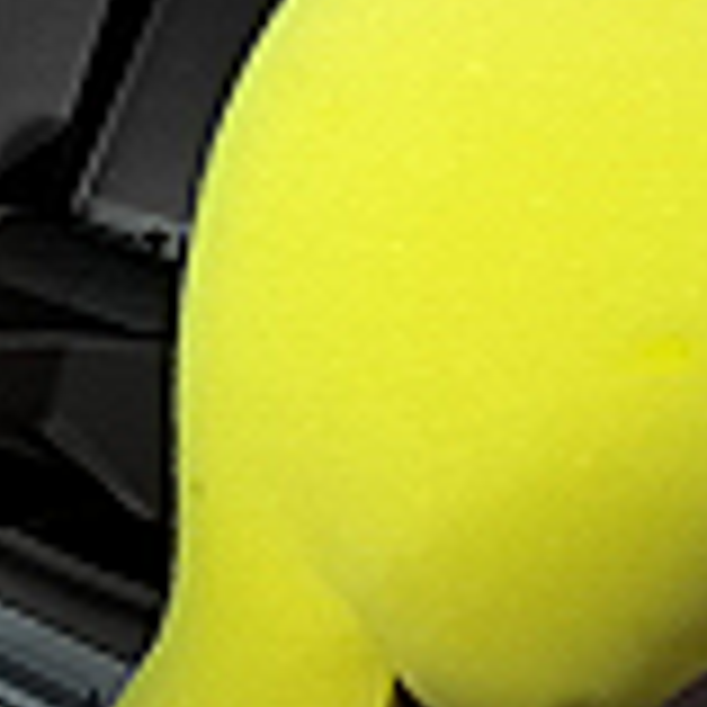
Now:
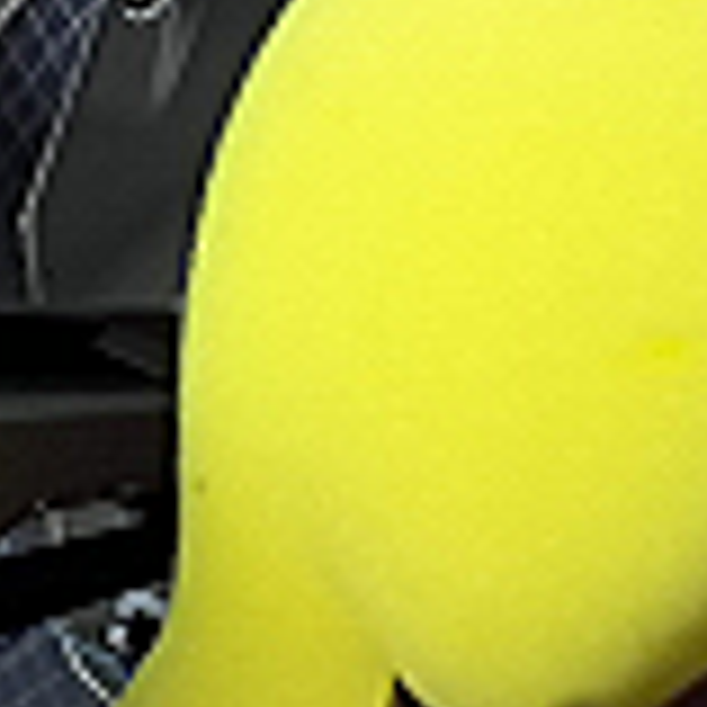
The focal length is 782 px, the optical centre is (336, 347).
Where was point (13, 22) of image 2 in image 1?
out of view
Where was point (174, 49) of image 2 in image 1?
out of view
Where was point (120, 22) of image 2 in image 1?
out of view
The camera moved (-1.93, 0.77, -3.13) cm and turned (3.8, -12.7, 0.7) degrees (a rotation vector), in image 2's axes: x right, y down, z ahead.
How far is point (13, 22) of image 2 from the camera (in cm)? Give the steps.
Match in image 1: out of view, so can't triangulate
Depth by eye ≈ 109.1 cm
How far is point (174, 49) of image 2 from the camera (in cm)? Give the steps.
Match in image 1: out of view, so can't triangulate
Depth by eye ≈ 59.4 cm
